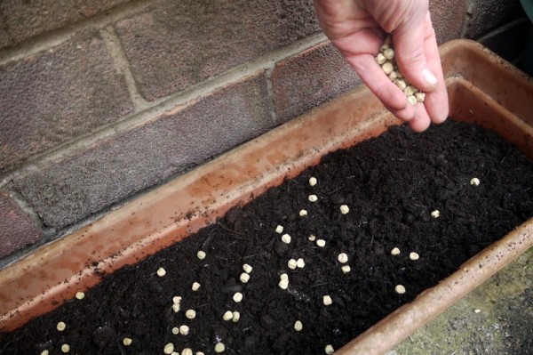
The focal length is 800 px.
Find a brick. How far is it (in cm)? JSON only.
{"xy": [147, 154], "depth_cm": 63.2}
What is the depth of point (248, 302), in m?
0.609
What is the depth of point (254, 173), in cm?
64.9
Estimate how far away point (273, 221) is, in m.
0.650
